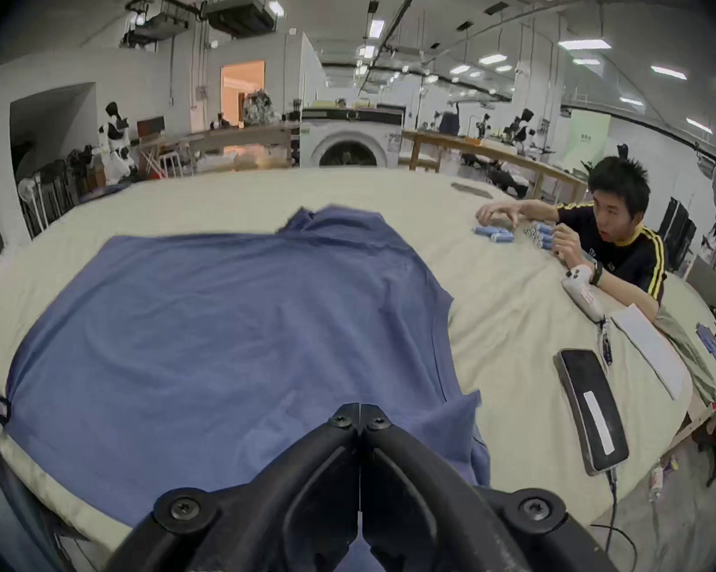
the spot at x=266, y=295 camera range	0.307 m.
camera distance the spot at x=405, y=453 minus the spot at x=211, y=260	-0.291 m.
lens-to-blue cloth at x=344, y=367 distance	0.232 m.
